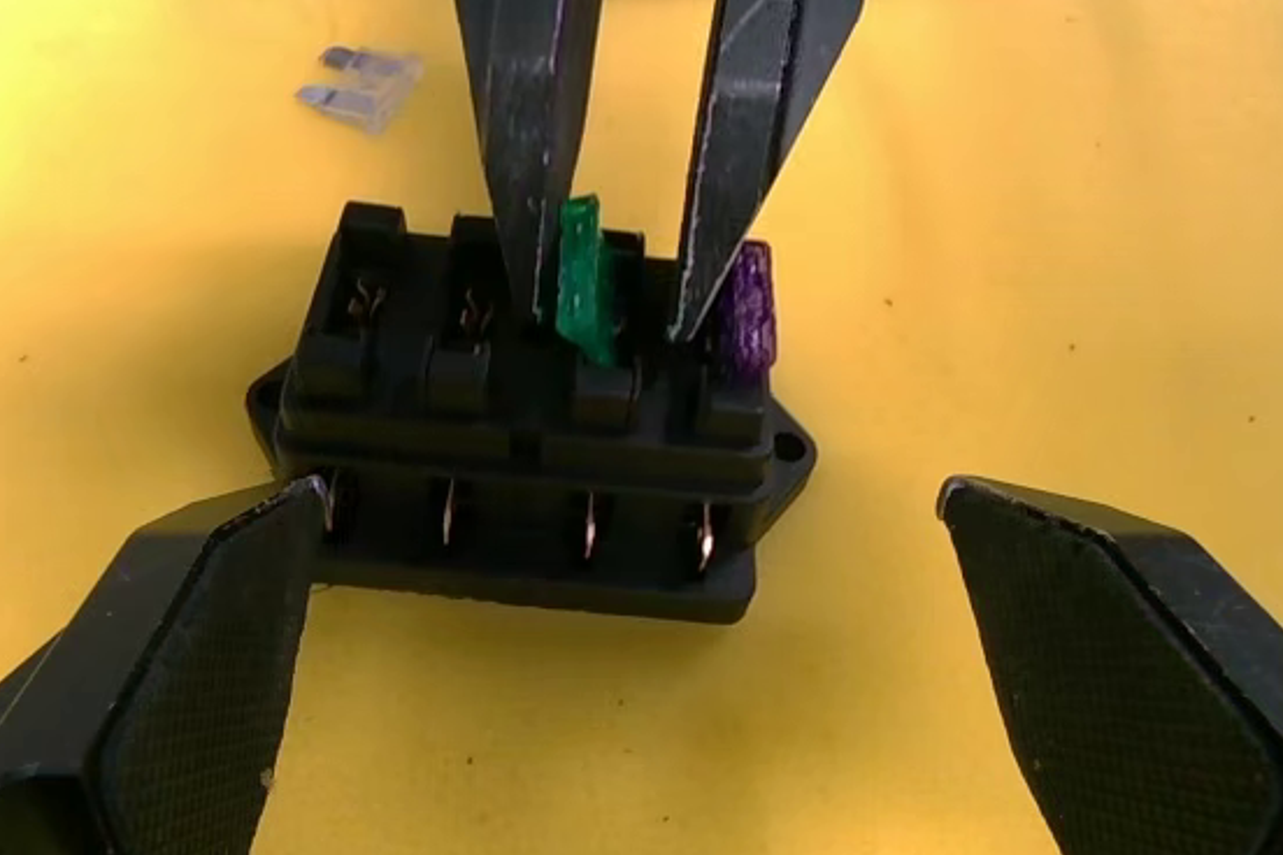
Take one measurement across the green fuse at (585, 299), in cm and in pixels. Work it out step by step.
Physical span ~ 2.0 cm
Opposite edges: (585, 196), (585, 356)
Span in pixels = 356 - 196 = 160 px
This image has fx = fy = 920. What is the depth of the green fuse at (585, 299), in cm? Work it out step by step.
Depth = focal length * physical span / span in pixels = 920 * 2.0 / 160 = 11.5 cm
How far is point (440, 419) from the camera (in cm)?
11.4
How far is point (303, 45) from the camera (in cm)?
18.4
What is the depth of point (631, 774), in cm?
12.0
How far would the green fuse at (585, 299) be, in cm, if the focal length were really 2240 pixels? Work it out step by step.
Depth = focal length * physical span / span in pixels = 2240 * 2.0 / 160 = 28.0 cm
